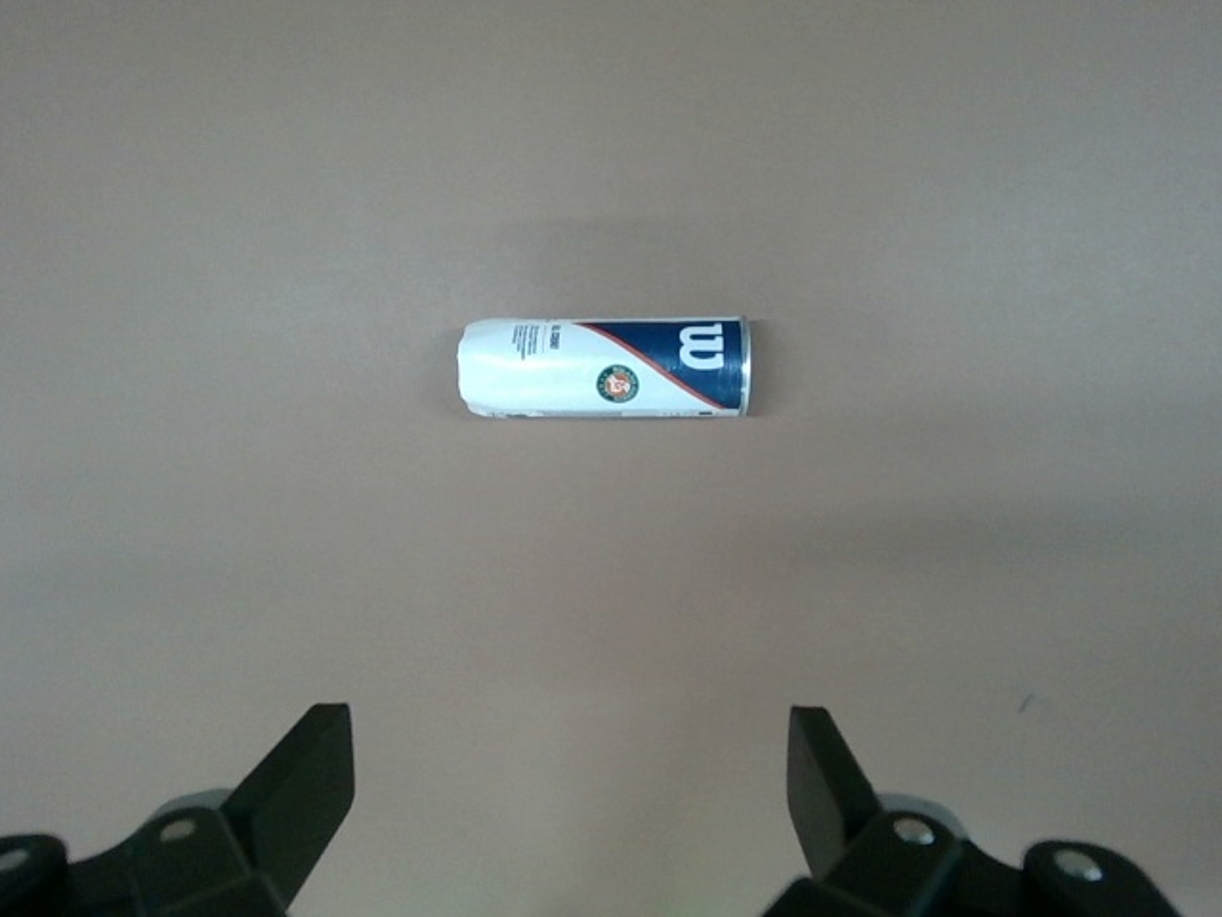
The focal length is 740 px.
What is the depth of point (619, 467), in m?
0.61
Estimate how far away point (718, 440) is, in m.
0.60
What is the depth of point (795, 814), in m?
0.15
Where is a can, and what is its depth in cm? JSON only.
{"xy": [524, 367], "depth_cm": 53.1}
